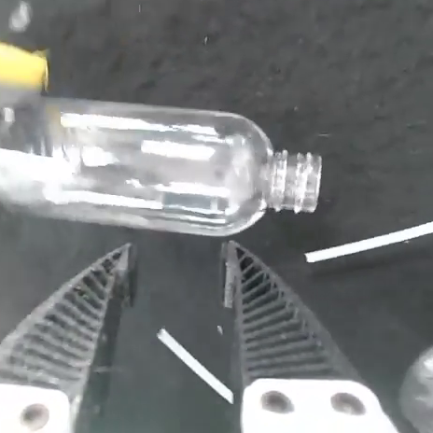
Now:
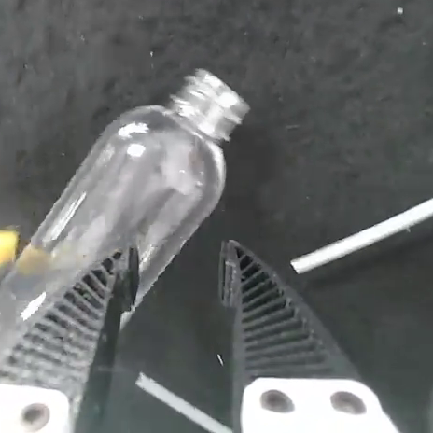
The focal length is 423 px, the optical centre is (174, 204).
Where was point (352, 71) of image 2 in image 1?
[387, 96]
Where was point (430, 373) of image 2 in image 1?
[404, 366]
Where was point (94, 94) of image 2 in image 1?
[141, 69]
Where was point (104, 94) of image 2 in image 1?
[151, 71]
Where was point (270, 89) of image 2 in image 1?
[311, 97]
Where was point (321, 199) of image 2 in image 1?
[339, 204]
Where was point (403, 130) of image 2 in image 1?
[422, 156]
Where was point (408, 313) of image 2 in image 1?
[395, 312]
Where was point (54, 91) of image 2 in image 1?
[100, 58]
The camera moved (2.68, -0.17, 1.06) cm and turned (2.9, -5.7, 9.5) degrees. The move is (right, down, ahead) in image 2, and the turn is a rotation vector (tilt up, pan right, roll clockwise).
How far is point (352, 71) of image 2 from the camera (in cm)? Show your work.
Same point in image 1: (387, 96)
Lens distortion: small
With the camera's turn undone = (387, 96) rotated by (-2.9, 5.7, -9.5) degrees = (419, 75)
Parallax in x = 419 − 352 = 67 px
Pixels from centre = 419 − 174 = 245 px
Depth = (focal length × move right − pixels from centre × move ahead) ÷ parallax = (423 × 2.68 − 245 × 1.06) ÷ 67 = (1133.64 − 259.7) ÷ 67 = 873.94 ÷ 67 = 13.0 cm
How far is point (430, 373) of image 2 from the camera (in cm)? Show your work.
Same point in image 1: (404, 366)
Lens distortion: small
With the camera's turn undone = (404, 366) rotated by (-2.9, 5.7, -9.5) degrees = (495, 355)
Parallax in x = 495 − 430 = 65 px
Pixels from centre = 495 − 174 = 321 px
Depth = (focal length × move right − pixels from centre × move ahead) ÷ parallax = (423 × 2.68 − 321 × 1.06) ÷ 65 = (1133.64 − 340.26) ÷ 65 = 793.38 ÷ 65 = 12.2 cm
